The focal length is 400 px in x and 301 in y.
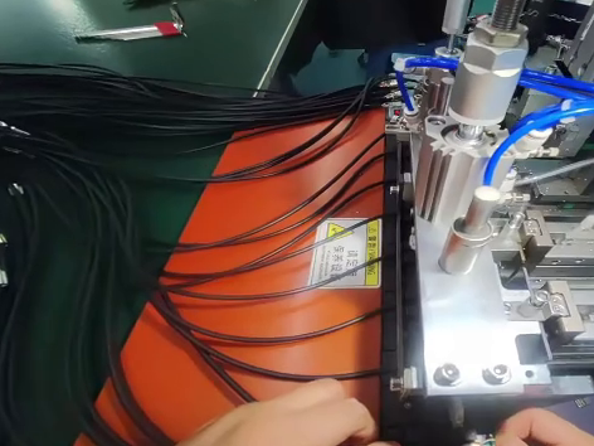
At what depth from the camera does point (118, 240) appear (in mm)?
338

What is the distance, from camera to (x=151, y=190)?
14.77 inches

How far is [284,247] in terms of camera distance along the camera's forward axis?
0.32 meters

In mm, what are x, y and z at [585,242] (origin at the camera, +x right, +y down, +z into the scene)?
(208, 20, 247)

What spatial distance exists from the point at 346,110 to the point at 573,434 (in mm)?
400

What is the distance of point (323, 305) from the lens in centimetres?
27.1

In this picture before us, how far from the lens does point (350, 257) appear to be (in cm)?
30.2

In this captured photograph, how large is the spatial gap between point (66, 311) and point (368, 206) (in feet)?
0.72

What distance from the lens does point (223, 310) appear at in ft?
0.93

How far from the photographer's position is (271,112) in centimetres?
43.1

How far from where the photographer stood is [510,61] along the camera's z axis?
0.404ft

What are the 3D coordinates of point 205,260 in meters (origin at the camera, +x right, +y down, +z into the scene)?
(-0.059, 0.035, 0.319)

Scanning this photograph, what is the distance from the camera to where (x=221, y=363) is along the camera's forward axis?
25.3 cm

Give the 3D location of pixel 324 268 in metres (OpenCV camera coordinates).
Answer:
(0.022, 0.043, 0.300)
